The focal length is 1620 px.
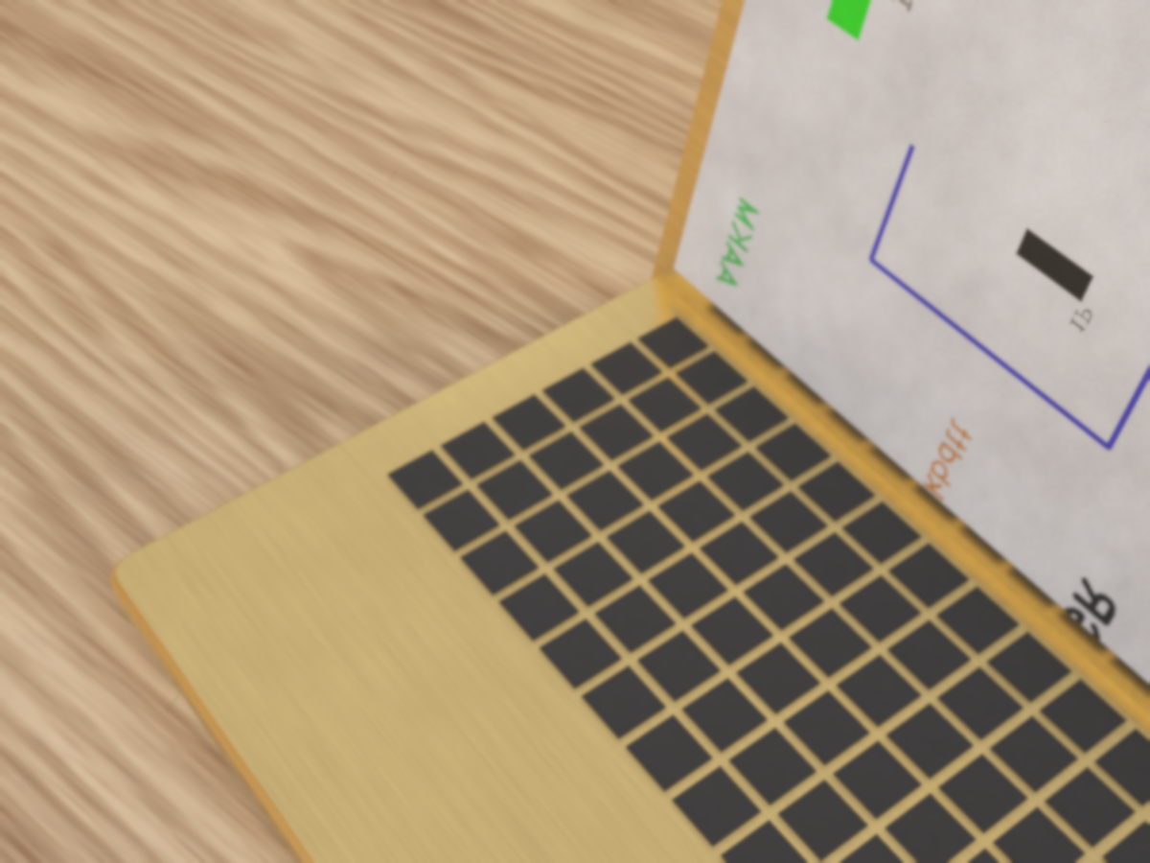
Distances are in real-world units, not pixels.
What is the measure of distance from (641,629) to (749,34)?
0.570 ft

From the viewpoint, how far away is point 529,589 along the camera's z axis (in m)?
0.452

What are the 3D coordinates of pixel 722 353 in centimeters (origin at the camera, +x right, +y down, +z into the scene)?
(4.7, -2.5, 51.4)

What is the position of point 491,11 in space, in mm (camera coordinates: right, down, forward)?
(-34, -171, 656)

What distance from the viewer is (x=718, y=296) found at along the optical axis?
51.4cm

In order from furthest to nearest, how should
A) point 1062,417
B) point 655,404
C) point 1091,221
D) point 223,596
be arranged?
point 655,404, point 223,596, point 1062,417, point 1091,221

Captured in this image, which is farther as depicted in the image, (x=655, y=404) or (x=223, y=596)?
(x=655, y=404)

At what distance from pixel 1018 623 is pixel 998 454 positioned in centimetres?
4.7

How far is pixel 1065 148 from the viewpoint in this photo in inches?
15.52

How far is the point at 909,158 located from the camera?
0.434 m

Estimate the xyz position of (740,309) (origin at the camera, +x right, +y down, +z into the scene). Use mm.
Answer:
(52, -38, 508)

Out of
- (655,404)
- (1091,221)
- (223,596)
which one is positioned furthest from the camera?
(655,404)

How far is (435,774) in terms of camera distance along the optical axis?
1.361ft

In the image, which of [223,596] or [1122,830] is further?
[223,596]

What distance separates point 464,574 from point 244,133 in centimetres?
23.0

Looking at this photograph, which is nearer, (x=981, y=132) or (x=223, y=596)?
(x=981, y=132)

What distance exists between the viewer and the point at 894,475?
0.477 meters

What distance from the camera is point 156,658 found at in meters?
0.448

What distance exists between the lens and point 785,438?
49.0 centimetres

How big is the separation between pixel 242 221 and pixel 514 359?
0.125m

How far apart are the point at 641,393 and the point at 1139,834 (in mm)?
191

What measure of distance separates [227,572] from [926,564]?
198mm

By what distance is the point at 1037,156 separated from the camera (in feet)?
1.317
